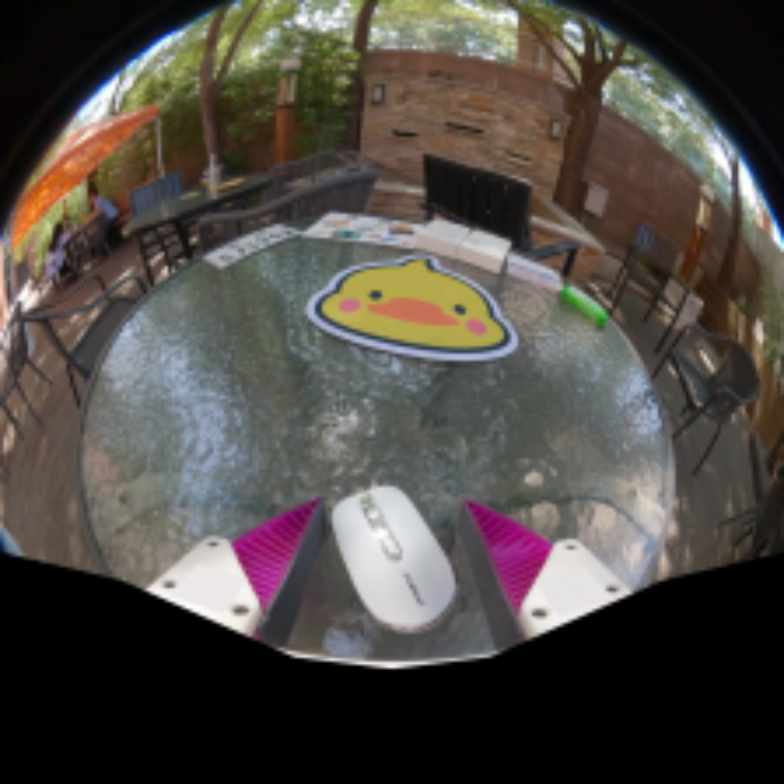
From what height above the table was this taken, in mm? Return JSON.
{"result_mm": 203}
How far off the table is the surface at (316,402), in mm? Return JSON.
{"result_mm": 0}
